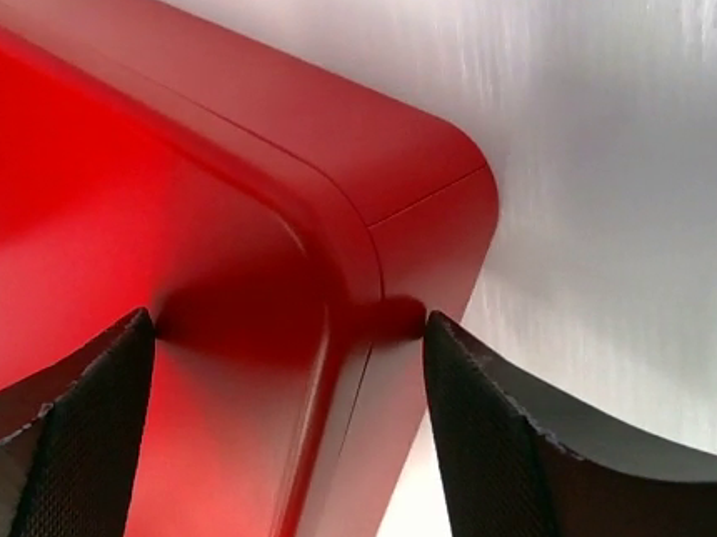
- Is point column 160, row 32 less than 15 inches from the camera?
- Yes.
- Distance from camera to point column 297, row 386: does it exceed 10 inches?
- No.
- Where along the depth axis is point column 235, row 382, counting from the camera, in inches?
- 5.1 inches.
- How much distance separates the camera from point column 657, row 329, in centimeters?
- 14.8 centimeters.
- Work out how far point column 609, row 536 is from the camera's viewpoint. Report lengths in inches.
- 2.5 inches.
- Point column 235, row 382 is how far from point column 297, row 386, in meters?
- 0.017 meters.
